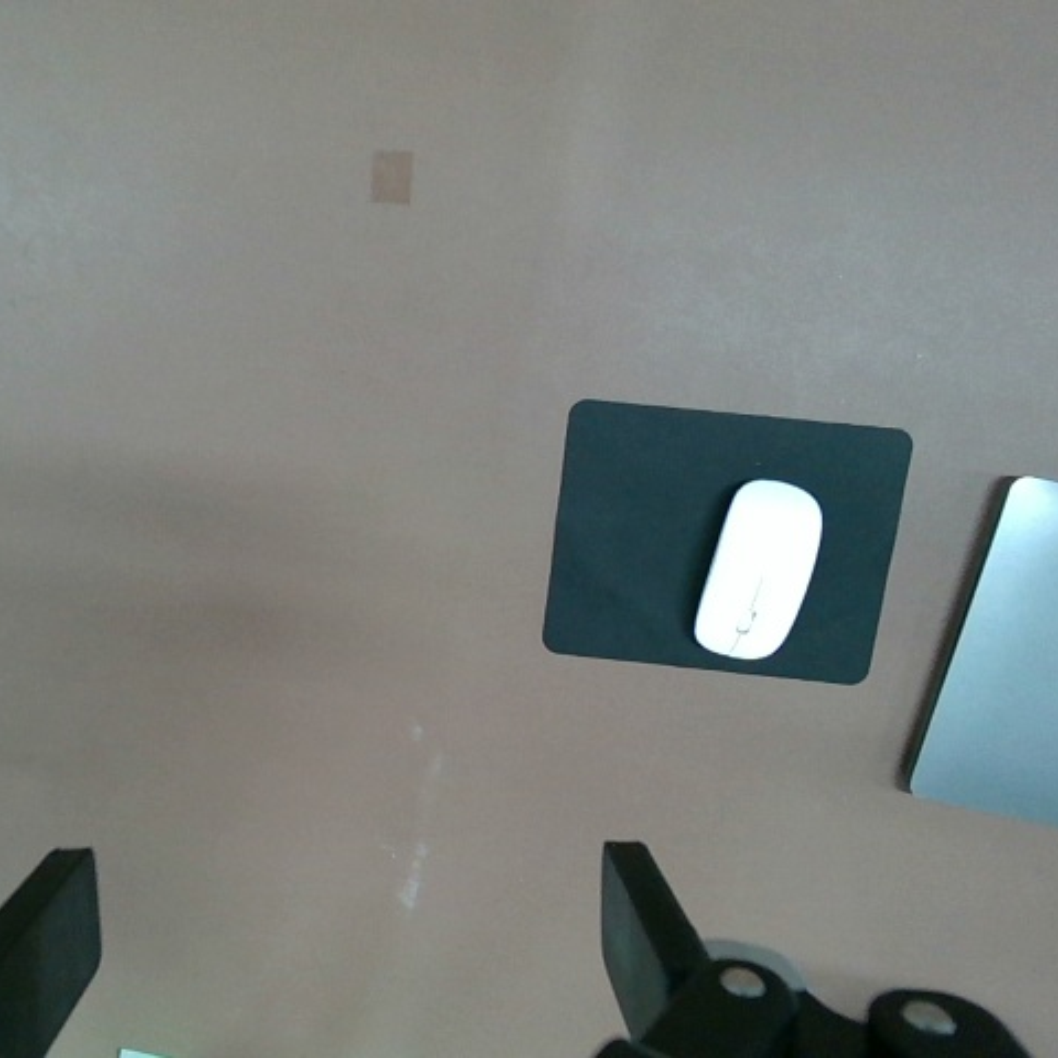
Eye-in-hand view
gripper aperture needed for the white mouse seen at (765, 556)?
5.7 cm.
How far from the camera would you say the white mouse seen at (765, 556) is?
50.9 cm.
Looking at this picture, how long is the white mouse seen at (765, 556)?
11.2 cm.
